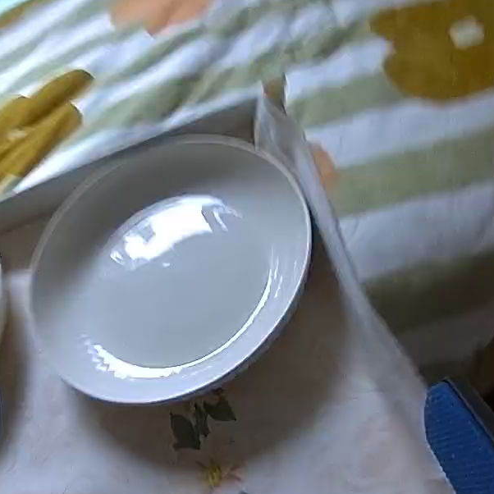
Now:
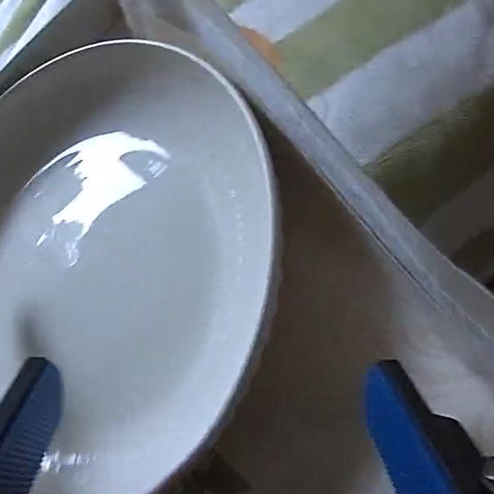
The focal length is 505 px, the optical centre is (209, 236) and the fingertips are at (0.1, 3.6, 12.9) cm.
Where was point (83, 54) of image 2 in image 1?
[214, 146]
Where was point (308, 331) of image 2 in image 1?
[296, 345]
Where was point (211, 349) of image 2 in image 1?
[236, 336]
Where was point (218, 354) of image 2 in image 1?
[239, 340]
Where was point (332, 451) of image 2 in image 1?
[291, 412]
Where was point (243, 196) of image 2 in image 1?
[288, 261]
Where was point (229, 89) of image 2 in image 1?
[302, 202]
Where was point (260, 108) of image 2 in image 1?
[315, 220]
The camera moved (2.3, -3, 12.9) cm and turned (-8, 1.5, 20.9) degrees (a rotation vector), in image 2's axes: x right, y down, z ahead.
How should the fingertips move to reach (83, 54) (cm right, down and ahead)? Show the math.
In image 1: (214, 146)
Lens distortion: too large to triangulate
Estimated depth ≈ 21.0 cm
Right of the camera ≈ -5.7 cm
Down from the camera ≈ -8.1 cm
Offset = (right, down, depth) - fingertips = (-5.7, -8.1, 21.0) - (0.1, 3.6, 12.9) = (-5.8, -11.7, 8.1) cm
Would closing now pinch that exact spot? no
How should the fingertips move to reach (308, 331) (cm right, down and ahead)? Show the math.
In image 1: (296, 345)
Lens distortion: small
Without the rotation = (296, 345) rotated by (8, -1.5, -20.9) degrees = (301, 239)
Parallax in y = 239 - 331 = -92 px
Pixels from centre = 239 - 236 = 3 px
Depth = (focal length · move down - pixels from centre · move ahead) / parallax = (505 · (-3) - 3 · 12.9) / (-92) = (-1515 - 38.7) / (-92) = -1553.7 / (-92) = 16.9 cm
Right of the camera = (x - centre x) · depth / focal length = (308 - 209) · 16.9 / 505 = 3.3 cm
Down from the camera = (y - centre y) · depth / focal length = (331 - 236) · 16.9 / 505 = 3.2 cm
Offset = (right, down, depth) - fingertips = (3.3, 3.2, 16.9) - (0.1, 3.6, 12.9) = (3.2, -0.4, 4.0) cm
Would closing now pinch that exact spot? no
